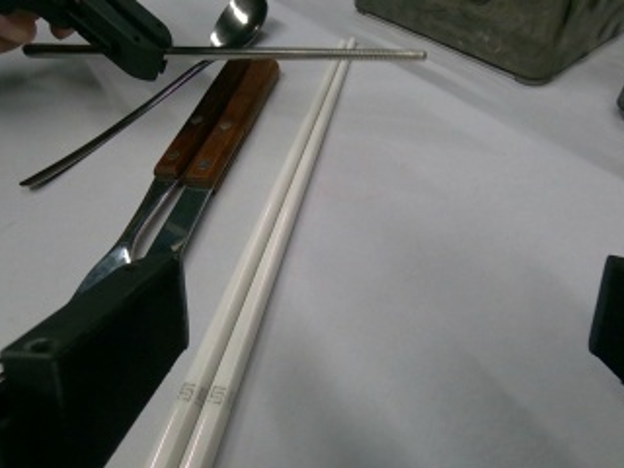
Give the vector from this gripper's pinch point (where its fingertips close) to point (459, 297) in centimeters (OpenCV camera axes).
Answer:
(3.1, 1.4, 2.5)

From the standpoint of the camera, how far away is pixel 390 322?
135 mm

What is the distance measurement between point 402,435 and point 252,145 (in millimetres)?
148

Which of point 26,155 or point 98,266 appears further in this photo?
point 26,155

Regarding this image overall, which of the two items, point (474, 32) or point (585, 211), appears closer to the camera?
point (585, 211)

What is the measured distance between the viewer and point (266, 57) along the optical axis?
22.5 cm

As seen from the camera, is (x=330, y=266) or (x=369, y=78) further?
(x=369, y=78)

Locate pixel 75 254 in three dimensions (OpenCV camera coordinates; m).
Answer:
(-0.099, 0.009, 0.185)

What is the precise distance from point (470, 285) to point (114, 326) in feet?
0.36

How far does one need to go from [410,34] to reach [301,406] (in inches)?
8.70

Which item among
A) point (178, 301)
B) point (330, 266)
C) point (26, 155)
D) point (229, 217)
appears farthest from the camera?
point (26, 155)

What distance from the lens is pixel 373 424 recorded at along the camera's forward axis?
0.12 m

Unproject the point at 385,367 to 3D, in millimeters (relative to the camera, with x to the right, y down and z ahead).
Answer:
(22, 40, 126)

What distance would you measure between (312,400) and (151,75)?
0.608 feet

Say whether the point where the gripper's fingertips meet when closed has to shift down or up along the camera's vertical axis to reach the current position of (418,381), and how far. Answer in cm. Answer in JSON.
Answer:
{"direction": "down", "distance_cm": 3.7}

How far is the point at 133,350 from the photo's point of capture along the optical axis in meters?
0.07

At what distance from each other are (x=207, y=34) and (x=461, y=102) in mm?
194

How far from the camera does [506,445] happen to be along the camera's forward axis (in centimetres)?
10.6

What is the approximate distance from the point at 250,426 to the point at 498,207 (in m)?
0.11

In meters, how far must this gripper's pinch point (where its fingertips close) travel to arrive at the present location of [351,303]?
0.04

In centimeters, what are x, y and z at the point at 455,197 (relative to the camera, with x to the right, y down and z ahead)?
(5.7, -1.4, 16.3)

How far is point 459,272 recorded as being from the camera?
0.466 feet

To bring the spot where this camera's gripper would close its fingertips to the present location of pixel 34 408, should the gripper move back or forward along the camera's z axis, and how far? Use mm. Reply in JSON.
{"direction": "back", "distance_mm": 56}

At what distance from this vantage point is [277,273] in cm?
15.8

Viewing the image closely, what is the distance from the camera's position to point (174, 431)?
0.415ft

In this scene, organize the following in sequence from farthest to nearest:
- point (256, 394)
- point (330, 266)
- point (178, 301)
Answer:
point (330, 266) → point (256, 394) → point (178, 301)

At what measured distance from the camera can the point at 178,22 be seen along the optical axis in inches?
12.84
